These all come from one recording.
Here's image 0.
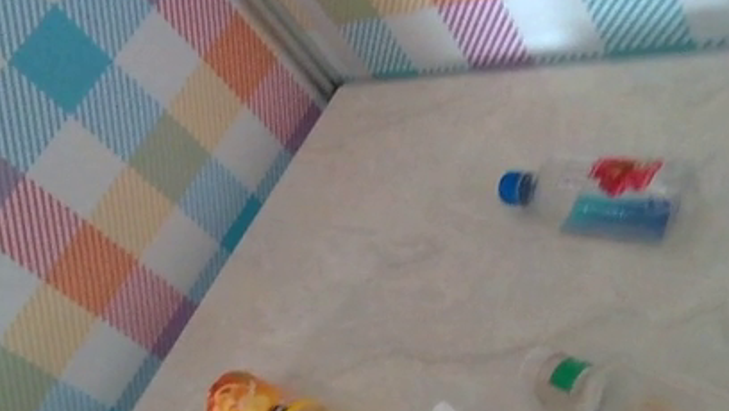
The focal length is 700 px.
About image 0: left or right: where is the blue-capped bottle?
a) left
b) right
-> b
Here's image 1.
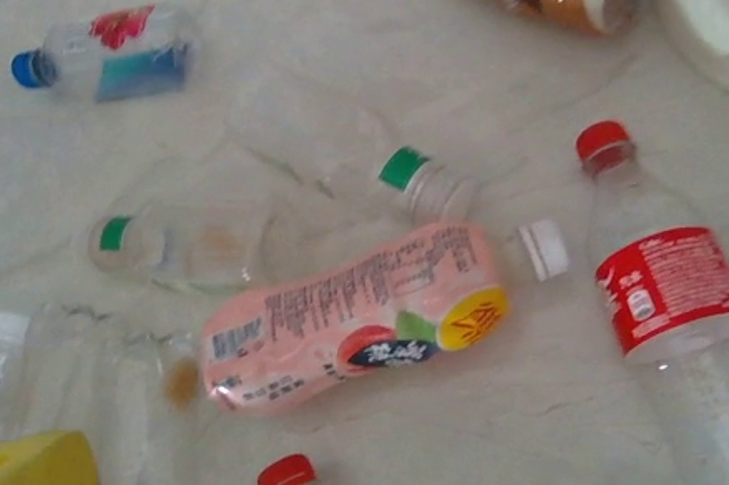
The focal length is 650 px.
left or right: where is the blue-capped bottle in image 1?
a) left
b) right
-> a
